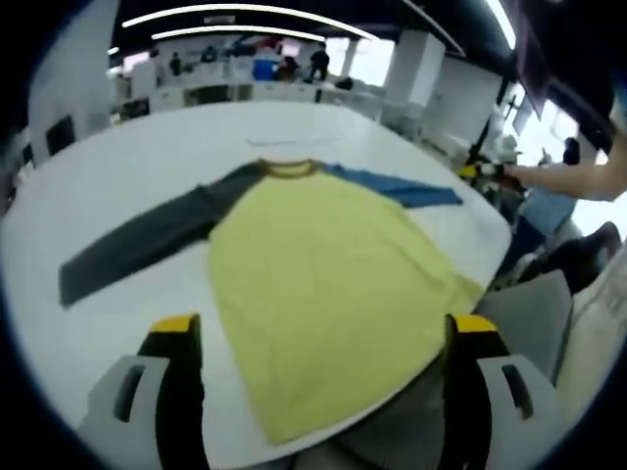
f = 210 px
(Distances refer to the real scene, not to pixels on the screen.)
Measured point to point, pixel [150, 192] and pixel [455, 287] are 562 millimeters apart.
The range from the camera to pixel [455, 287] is 277 millimeters.
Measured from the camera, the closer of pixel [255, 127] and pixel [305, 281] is pixel [305, 281].
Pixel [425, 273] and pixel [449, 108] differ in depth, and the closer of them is pixel [425, 273].
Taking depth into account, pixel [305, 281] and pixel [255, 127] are 561 millimeters apart.
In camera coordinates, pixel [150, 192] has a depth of 290 millimeters.
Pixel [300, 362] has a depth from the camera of 171 millimeters.
